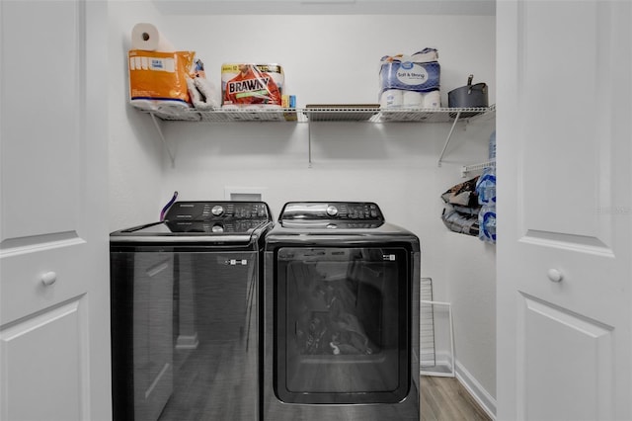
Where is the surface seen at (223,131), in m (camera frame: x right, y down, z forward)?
(-0.66, -0.56, 2.17)

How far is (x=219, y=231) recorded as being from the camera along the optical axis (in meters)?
1.44

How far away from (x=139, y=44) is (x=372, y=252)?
5.38ft

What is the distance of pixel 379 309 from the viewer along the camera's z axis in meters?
1.34

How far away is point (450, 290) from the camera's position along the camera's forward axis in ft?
7.11

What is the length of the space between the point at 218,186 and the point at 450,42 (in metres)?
1.94

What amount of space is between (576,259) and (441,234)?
1504 millimetres

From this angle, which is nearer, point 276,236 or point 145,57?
point 276,236

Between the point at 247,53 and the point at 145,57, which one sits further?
the point at 247,53

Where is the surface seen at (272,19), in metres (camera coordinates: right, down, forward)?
(-0.31, -1.34, 2.15)

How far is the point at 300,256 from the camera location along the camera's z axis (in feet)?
4.37

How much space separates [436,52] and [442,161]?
706mm

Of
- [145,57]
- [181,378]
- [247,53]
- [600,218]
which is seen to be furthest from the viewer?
[247,53]

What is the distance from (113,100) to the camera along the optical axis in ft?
5.25

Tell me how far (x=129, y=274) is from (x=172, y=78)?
108 cm

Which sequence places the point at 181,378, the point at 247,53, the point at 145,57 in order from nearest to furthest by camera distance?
1. the point at 181,378
2. the point at 145,57
3. the point at 247,53

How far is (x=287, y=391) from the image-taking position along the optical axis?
1.33 metres

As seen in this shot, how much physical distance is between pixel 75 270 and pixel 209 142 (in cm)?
140

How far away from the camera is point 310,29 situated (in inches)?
84.9

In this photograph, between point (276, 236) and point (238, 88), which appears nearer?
point (276, 236)

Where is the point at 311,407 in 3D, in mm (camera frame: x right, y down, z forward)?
(-19, 857, 1330)

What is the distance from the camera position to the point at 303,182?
7.18 feet

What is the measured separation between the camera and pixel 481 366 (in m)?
1.76
